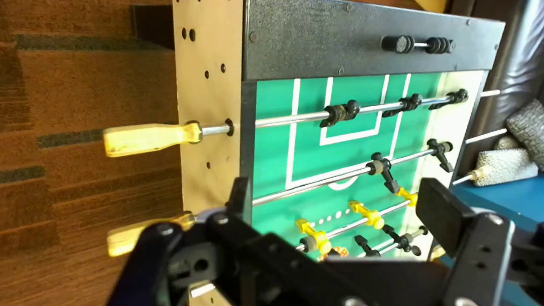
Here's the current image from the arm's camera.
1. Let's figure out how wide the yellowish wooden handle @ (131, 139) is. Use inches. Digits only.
1.5
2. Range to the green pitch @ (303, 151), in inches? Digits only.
28.4
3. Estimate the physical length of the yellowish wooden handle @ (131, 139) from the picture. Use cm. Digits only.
12.5
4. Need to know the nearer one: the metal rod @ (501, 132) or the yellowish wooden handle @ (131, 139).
yellowish wooden handle
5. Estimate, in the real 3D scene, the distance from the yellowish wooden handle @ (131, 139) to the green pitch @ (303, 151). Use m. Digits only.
0.405
